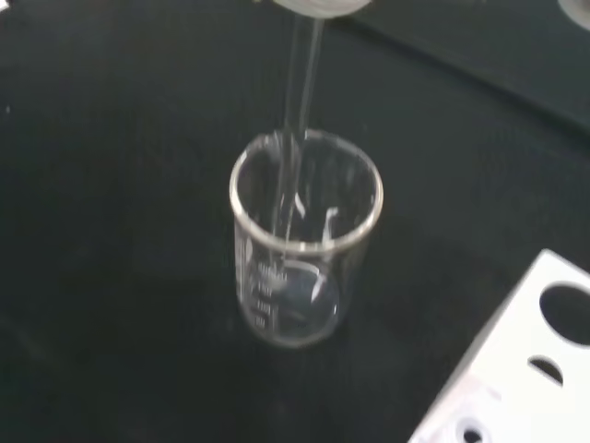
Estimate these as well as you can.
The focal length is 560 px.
For this image, determine the depth of point column 241, row 423.
Approximately 281mm.
Can you tell me which is farther away, point column 380, row 171 or point column 64, row 397?
Point column 380, row 171.
Could you estimate how far point column 167, row 102 is from the camera?
Approximately 418mm.
What's the camera's distance to point column 520, row 160?
Approximately 414mm.
Compute the depth of point column 442, row 241 in camera coordinates.
Approximately 362mm.
Say the depth of point column 319, row 234.
Approximately 299mm.
What's the 3D distance point column 241, row 423 to point column 520, row 160?
Approximately 274mm.
how far apart point column 442, row 241 and point column 167, row 102
Approximately 221mm.
